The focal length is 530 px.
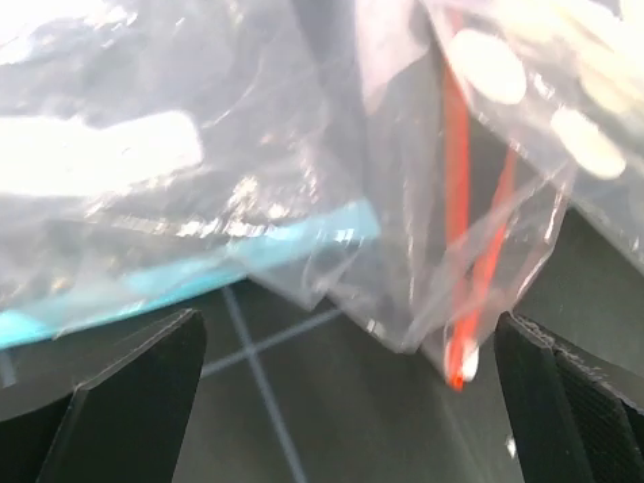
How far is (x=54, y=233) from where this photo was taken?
0.766ft

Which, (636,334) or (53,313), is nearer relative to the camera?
(636,334)

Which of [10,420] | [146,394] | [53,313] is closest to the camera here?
[10,420]

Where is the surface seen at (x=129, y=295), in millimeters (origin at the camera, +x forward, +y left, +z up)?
(226, 81, -23)

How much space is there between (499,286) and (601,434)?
13.4cm

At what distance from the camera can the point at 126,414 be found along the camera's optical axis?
0.332 ft

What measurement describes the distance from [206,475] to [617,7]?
0.810ft

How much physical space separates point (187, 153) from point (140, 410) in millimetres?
149

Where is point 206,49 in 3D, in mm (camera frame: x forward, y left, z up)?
(254, 53, 89)

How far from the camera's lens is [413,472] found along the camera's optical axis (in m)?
0.20

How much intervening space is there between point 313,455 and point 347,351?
44 mm

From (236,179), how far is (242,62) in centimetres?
5.9

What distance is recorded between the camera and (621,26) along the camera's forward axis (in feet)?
0.65

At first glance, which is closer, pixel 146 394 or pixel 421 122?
pixel 146 394

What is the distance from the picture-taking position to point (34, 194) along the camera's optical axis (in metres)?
0.24

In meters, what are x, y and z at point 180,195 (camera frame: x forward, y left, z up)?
(0.230, 0.060, 0.019)

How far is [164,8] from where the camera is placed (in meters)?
0.26

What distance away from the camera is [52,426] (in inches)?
3.04

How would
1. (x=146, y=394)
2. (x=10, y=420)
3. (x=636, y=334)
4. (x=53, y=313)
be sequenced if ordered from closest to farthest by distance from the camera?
(x=10, y=420)
(x=146, y=394)
(x=636, y=334)
(x=53, y=313)

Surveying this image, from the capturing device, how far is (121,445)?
3.90 inches

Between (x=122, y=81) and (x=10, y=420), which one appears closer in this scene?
(x=10, y=420)

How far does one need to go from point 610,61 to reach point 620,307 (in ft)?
0.32

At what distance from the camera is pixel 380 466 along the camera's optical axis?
0.21 metres
